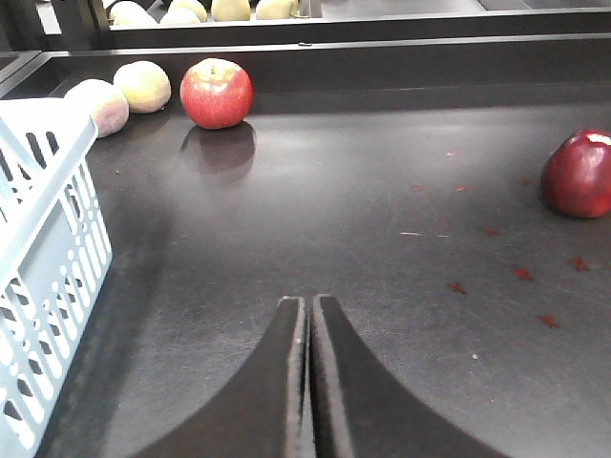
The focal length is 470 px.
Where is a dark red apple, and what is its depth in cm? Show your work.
Pixel: (578, 174)
Edge pixels: (575, 134), (575, 217)
Apparent size = 217 − 134 = 83 px
Physical size ≈ 8.4 cm
Distance = focal length × physical size ÷ apparent size = 470 × 8.4 ÷ 83 = 47.6 cm
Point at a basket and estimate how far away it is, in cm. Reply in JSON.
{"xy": [48, 268], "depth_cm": 33.2}
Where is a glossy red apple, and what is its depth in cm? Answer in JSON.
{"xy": [217, 93], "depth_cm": 64.5}
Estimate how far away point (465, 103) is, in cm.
73.6
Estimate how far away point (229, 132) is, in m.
0.691
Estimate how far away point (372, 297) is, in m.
0.421
